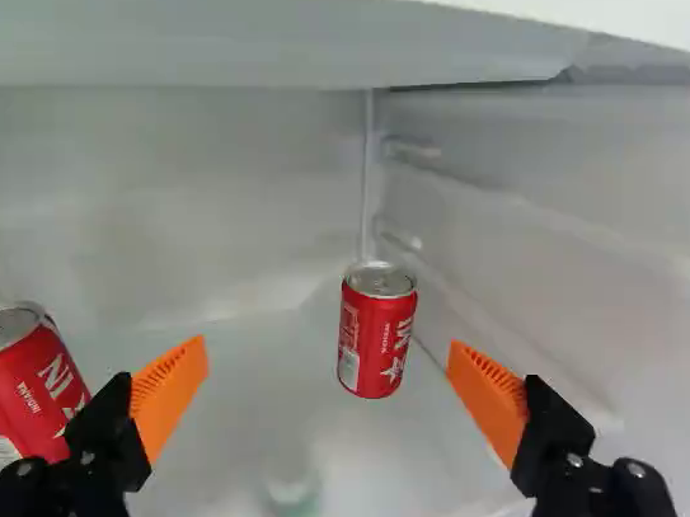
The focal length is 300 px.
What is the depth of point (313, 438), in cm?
24.1
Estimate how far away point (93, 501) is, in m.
0.089
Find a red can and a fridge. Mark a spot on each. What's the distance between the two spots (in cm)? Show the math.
Red can: at (379, 296), depth ≈ 20.9 cm
Fridge: at (162, 150), depth ≈ 27.9 cm
Gap across the image ≈ 23.1 cm
Depth gap = 27.9 - 20.9 = 7.0 cm
Distance = √(gap across the image² + depth gap²) = √(23.1² + 7.0²) = 24.1 cm
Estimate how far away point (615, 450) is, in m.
0.153
